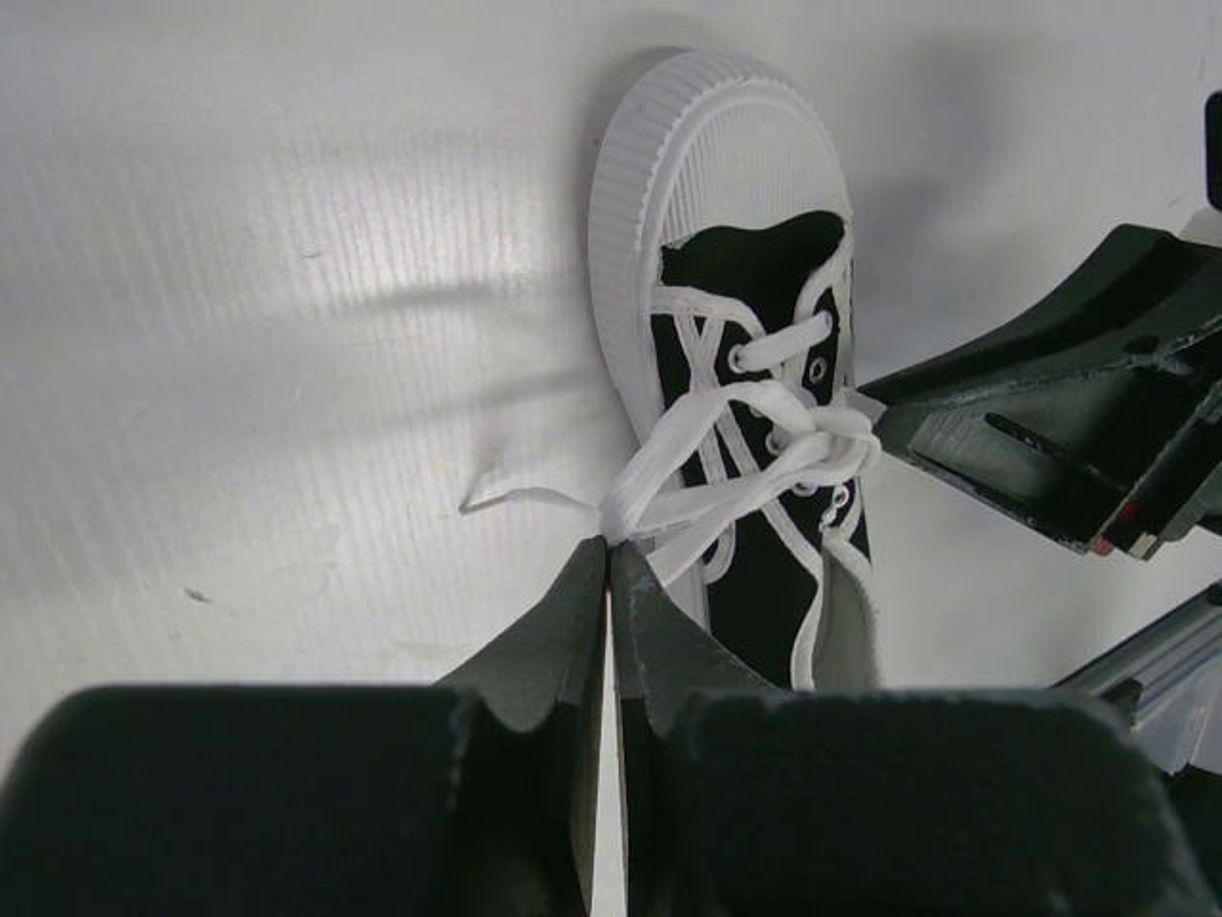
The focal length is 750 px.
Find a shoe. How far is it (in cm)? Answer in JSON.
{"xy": [718, 201], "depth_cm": 22.2}
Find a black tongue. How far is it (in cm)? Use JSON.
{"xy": [760, 268], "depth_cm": 23.8}
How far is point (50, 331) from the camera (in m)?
0.179
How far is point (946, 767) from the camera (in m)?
0.031
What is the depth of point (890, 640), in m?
0.420
